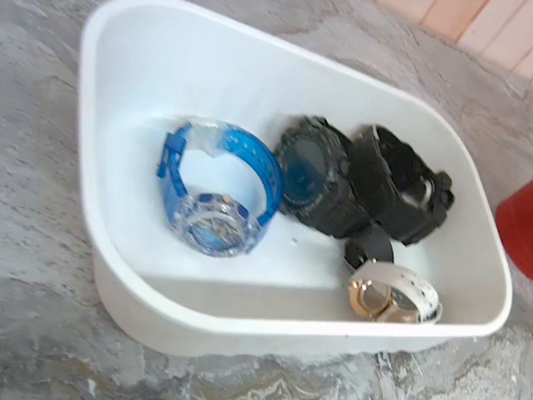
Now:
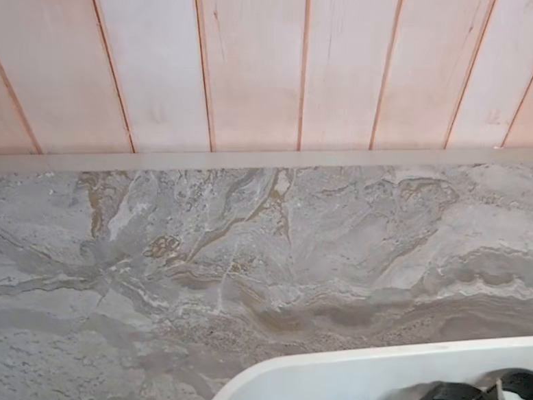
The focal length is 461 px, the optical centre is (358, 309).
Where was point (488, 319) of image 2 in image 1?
hidden
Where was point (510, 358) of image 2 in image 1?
[384, 112]
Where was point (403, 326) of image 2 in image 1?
hidden
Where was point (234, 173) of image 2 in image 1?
out of view
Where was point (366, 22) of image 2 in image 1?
out of view
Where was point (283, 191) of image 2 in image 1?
out of view
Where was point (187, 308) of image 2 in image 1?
out of view
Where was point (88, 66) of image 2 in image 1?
out of view
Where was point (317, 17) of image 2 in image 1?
out of view
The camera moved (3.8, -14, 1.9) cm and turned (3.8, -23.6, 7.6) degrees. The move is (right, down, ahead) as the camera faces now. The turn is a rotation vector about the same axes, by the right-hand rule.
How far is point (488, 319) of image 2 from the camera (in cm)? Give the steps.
Same point in image 1: hidden, so can't triangulate
Depth ≈ 33.8 cm
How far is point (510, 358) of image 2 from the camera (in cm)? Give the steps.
Same point in image 1: (384, 112)
Lens distortion: small, but non-square pixels can throw off triangulation
Depth ≈ 26.2 cm
